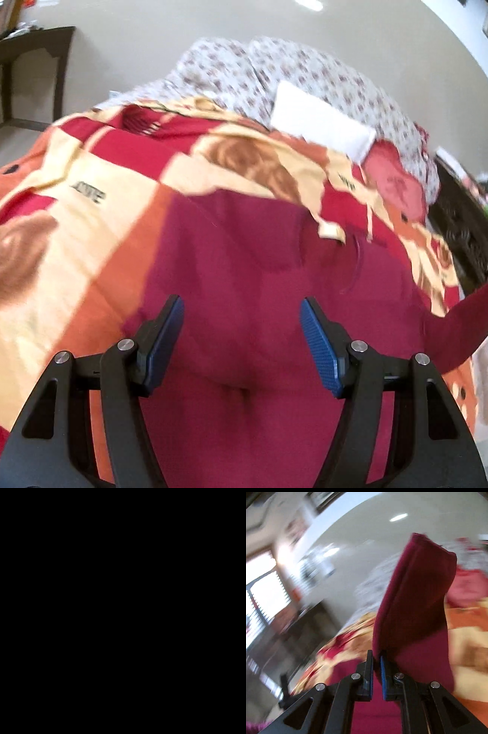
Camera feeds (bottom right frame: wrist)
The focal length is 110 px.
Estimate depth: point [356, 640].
569 mm
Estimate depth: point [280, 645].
1836 mm
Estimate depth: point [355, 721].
227 mm
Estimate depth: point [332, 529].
1161 mm
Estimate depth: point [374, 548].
1099 mm
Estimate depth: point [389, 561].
881 mm
